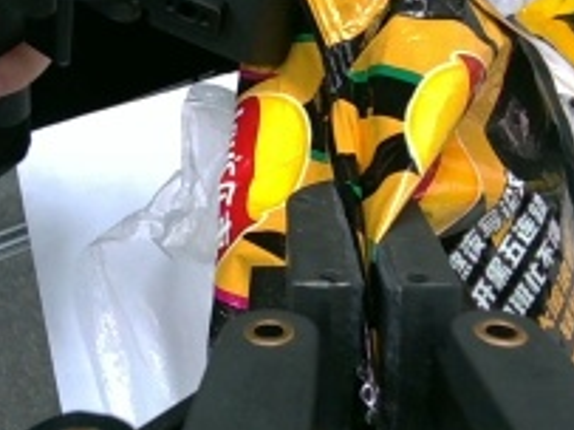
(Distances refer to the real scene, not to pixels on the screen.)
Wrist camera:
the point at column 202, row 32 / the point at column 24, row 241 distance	128.3 centimetres
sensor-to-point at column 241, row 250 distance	12.0 centimetres
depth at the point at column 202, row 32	16.4 centimetres
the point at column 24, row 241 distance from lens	132.3 centimetres
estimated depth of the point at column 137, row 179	37.5 centimetres
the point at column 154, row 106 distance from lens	43.2 centimetres
